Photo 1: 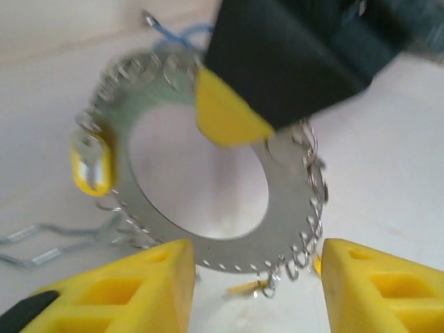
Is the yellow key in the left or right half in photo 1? Left
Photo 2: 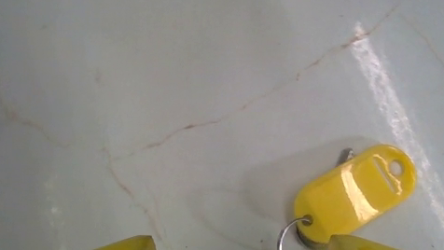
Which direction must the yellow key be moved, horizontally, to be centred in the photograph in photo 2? Left
